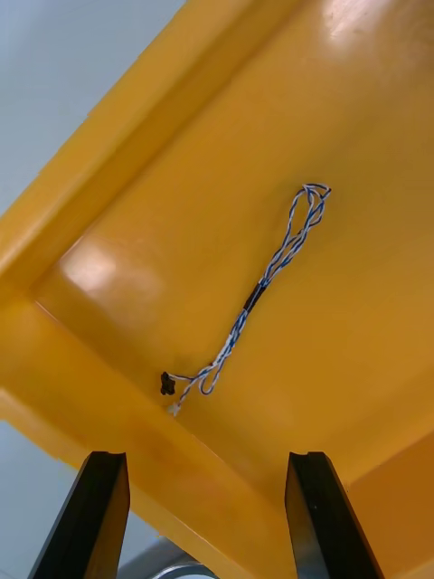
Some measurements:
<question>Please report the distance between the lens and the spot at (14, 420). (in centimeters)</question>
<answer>Somewhere near 17.3 cm.</answer>
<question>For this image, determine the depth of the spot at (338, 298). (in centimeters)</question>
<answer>It's roughly 22.2 cm from the lens.</answer>
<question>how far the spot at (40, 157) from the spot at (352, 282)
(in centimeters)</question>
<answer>approx 19.7 cm</answer>
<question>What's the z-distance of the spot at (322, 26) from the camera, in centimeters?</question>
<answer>About 17.6 cm from the camera.</answer>
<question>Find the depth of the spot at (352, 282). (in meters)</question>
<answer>I'd say 0.218 m.</answer>
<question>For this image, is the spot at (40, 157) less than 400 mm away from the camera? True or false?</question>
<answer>true</answer>
